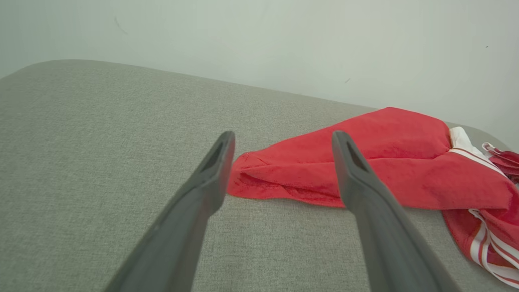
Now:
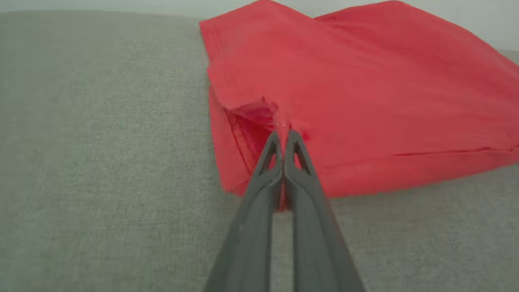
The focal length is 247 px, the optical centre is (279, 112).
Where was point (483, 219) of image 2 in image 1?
hidden
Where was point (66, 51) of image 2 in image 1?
[134, 86]
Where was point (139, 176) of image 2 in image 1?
[188, 150]
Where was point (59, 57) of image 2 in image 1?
[130, 89]
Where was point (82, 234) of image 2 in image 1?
[158, 171]
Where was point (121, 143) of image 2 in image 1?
[176, 134]
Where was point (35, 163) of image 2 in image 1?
[126, 138]
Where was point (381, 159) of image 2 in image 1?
[325, 155]
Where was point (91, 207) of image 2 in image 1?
[162, 161]
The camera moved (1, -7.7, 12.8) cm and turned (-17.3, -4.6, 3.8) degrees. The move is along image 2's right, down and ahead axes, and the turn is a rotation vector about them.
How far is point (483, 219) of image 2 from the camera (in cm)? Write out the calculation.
In image 1: hidden, so can't triangulate
Depth by eye ≈ 16.9 cm
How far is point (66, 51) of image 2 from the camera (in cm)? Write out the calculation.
In image 1: (134, 86)
Lens distortion: too large to triangulate
Depth by eye ≈ 22.9 cm
